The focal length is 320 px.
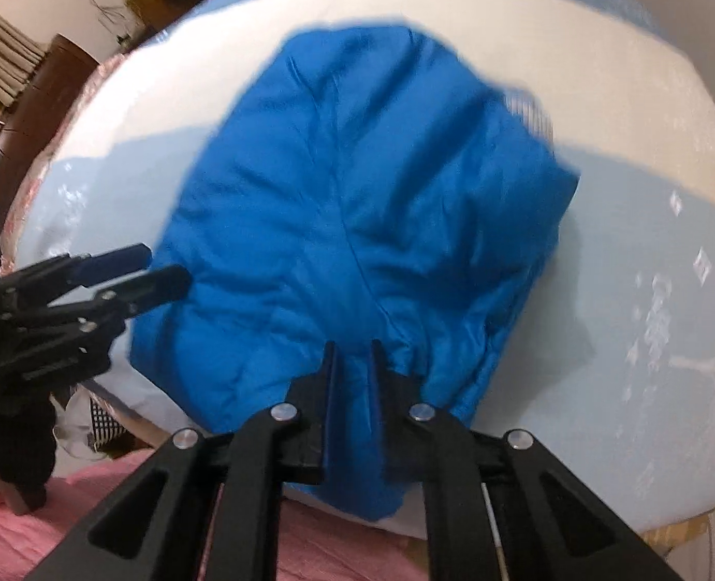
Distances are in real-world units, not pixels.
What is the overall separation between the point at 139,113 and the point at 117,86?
272 mm

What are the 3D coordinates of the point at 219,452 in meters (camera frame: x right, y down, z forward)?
(-0.036, 0.043, 0.071)

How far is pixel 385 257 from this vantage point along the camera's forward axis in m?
0.13

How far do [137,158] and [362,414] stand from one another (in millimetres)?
436

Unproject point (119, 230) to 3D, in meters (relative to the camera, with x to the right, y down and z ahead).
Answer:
(-0.293, -0.071, 0.306)

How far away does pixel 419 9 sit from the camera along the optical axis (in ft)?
0.95

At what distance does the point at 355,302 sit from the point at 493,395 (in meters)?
0.14

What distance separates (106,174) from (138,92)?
0.645 feet

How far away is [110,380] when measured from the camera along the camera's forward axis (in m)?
0.27

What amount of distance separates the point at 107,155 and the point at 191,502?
559 mm

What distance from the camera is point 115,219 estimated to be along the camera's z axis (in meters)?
0.31

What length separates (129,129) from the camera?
0.37 metres

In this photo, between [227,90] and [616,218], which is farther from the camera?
[227,90]

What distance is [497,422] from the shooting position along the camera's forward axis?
0.626 ft

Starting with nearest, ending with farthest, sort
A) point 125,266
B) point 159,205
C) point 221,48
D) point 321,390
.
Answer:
point 321,390, point 125,266, point 159,205, point 221,48

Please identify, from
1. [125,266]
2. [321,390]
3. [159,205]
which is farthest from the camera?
[159,205]

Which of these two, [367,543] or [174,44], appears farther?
[174,44]

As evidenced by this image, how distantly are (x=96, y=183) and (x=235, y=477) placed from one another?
1.742ft

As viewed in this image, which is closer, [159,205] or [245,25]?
[159,205]

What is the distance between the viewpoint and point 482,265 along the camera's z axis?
0.13 meters

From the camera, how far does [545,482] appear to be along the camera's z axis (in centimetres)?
5.7

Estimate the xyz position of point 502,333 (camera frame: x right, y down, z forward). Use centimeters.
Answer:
(7.0, 2.1, 14.2)

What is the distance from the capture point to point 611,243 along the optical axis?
19.5 centimetres
